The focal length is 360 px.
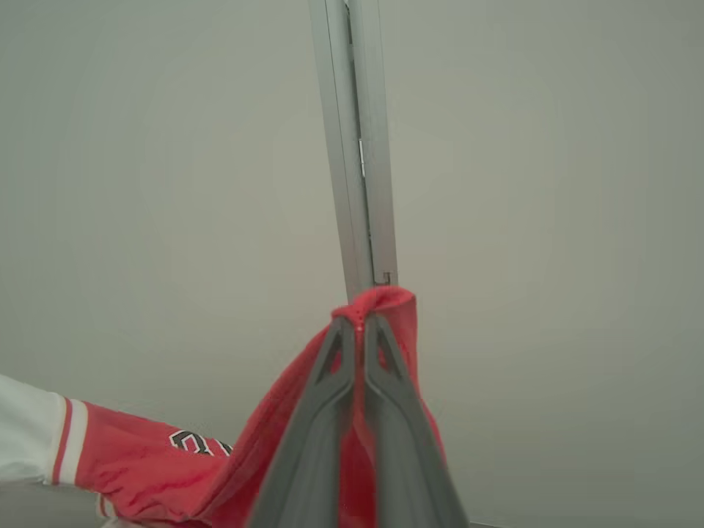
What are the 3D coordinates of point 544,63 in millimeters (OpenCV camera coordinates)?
(185, -194, 360)

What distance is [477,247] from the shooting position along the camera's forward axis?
42.9 centimetres

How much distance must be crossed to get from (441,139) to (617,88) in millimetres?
169

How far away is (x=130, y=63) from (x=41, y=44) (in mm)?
169

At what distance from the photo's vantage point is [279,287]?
0.529m

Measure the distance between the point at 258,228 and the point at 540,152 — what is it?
14.03 inches

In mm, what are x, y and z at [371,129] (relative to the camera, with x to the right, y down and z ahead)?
(21, -155, 432)

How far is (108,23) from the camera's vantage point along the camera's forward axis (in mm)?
488

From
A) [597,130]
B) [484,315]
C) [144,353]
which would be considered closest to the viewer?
[597,130]

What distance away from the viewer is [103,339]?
682 mm

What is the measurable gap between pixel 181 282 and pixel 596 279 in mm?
577

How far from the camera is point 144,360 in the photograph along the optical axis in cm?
66.3

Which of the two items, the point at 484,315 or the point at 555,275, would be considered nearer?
the point at 555,275

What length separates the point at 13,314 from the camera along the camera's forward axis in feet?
2.447

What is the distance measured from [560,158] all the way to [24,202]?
0.835 m

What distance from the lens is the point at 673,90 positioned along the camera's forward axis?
0.334 metres

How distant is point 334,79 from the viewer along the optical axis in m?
0.427

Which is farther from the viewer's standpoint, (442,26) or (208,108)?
(208,108)

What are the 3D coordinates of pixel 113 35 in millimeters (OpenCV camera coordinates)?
(-319, -304, 491)

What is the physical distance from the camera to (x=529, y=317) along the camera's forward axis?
43.3 cm

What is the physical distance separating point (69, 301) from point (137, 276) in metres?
0.200

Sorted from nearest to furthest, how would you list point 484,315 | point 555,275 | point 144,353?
point 555,275, point 484,315, point 144,353
